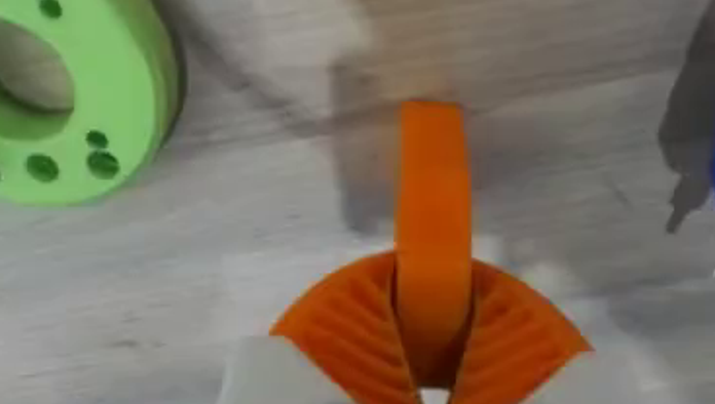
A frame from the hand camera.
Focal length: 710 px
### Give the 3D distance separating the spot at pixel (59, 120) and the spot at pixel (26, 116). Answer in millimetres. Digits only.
12

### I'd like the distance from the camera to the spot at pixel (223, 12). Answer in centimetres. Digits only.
22.3

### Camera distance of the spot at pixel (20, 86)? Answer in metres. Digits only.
0.240

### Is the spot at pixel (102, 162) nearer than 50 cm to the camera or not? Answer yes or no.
yes

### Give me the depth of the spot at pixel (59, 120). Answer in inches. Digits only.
9.3

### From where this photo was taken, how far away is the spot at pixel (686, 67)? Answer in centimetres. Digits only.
22.0

